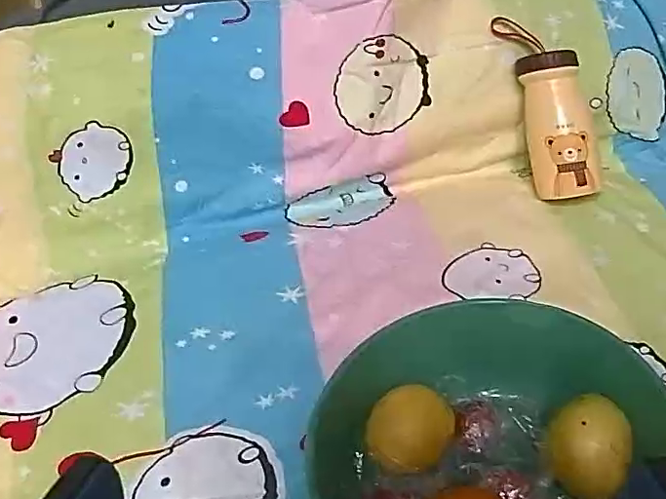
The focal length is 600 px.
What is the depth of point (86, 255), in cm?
52.7
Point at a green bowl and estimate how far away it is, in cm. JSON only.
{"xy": [475, 325], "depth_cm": 37.0}
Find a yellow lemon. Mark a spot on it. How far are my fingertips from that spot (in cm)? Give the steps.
Where the fingertips would meet: at (378, 446), depth: about 13.1 cm
Yellow lemon: at (409, 427), depth: about 34.4 cm
Ahead = object depth - fingertip depth = 34.4 - 13.1 = 21.3 cm
Right of the fingertips: about 1.7 cm
Down from the fingertips: about 4.5 cm
Distance = sqrt(ahead^2 + right^2 + down^2) = sqrt(21.3^2 + 1.7^2 + 4.5^2) = 21.8 cm
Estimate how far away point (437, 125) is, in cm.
55.8
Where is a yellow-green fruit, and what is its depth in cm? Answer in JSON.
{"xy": [588, 445], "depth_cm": 32.0}
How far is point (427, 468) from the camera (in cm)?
34.7
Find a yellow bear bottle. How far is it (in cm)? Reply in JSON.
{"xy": [559, 132], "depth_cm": 52.2}
